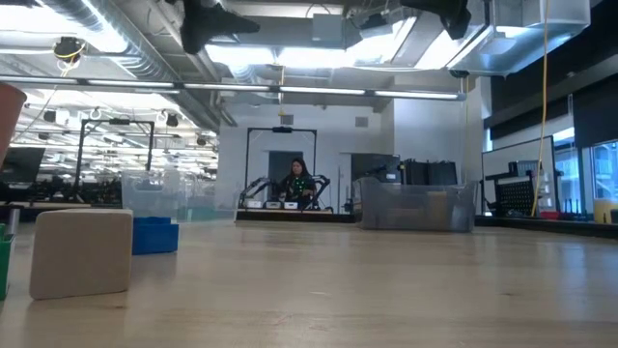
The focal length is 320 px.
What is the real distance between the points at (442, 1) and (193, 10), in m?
0.316
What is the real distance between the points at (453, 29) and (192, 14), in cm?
34.8
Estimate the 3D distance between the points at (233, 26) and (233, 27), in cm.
0.1
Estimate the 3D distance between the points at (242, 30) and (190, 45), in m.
0.074
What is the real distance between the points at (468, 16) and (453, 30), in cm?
2.3
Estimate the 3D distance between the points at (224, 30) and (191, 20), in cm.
4.2
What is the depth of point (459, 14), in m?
0.446
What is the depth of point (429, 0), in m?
0.409
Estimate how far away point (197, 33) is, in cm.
38.3
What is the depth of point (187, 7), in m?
0.373
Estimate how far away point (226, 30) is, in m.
0.381
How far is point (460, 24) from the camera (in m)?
0.429
